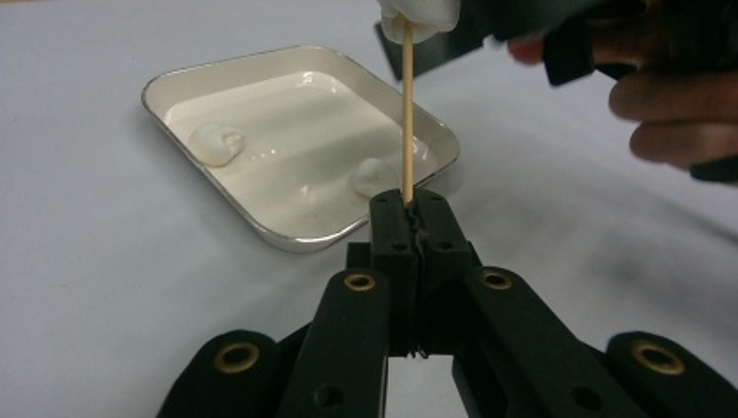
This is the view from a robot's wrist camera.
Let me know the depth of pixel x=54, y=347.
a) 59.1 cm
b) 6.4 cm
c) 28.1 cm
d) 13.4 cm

d)

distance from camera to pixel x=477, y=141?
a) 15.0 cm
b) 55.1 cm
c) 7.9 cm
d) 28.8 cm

d)

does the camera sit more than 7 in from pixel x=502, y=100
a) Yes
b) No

a)

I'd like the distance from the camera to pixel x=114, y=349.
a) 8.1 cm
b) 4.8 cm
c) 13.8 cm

c)

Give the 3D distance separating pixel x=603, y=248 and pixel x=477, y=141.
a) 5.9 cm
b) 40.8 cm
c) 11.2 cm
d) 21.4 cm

c)

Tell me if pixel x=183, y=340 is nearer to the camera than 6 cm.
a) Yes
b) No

b)

